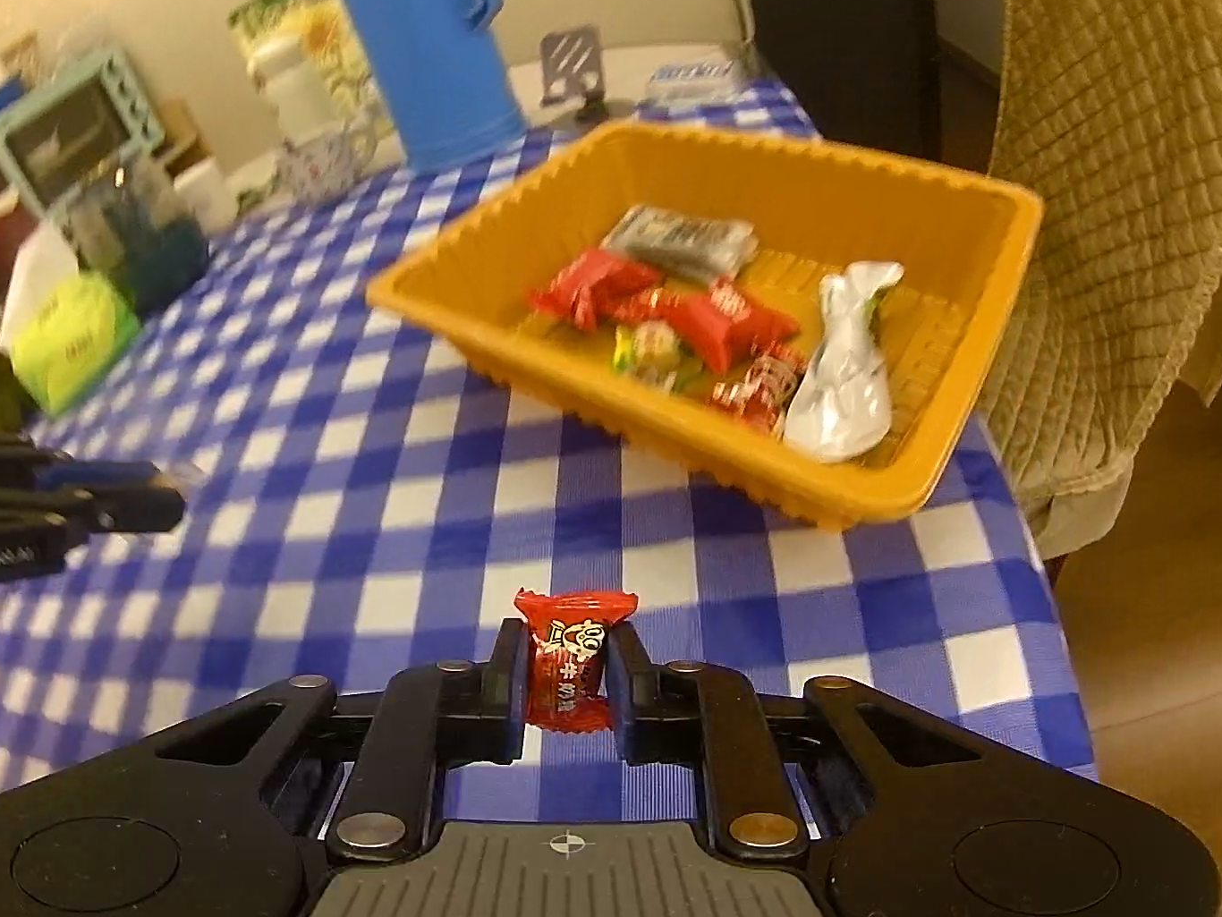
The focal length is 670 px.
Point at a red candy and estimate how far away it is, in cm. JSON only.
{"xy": [573, 657], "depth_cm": 13.1}
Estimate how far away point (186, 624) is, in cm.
29.6
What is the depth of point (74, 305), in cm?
51.6
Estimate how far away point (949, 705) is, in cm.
18.4
